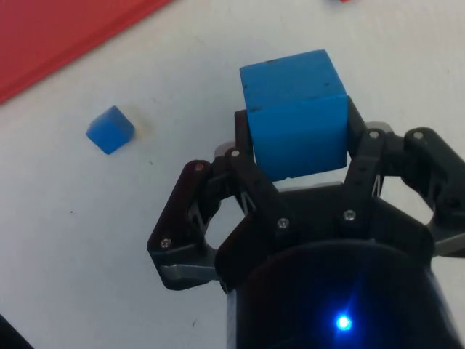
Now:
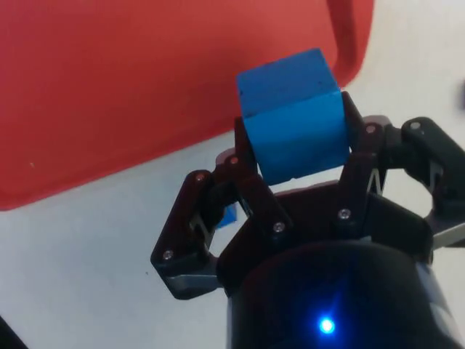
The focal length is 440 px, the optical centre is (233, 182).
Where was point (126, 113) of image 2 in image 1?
[6, 39]
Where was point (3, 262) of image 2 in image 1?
out of view
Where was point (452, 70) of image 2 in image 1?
out of view
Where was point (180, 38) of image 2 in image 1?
out of view
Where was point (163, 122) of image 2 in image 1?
[42, 45]
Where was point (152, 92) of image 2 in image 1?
[23, 14]
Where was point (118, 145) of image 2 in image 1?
[7, 73]
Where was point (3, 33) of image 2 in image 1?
out of view
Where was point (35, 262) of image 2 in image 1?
out of view
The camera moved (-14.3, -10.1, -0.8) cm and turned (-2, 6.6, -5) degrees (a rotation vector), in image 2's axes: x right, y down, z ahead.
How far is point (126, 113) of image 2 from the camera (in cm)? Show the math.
In image 1: (6, 39)
Lens distortion: small
Without the rotation = (6, 39) rotated by (2, -6.6, 5) degrees = (-51, -12)
Parallax in x = -51 - 126 = -177 px
Pixels from centre = -51 - 233 = -284 px
Depth = (focal length * move right - pixels from centre * move ahead) / parallax = (440 * (-14.3) - (-284) * (-0.8)) / (-177) = (-6292 - 227.2) / (-177) = -6519.2 / (-177) = 36.8 cm
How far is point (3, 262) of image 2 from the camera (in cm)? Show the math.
In image 1: out of view, so can't triangulate
Depth by eye ≈ 46.3 cm
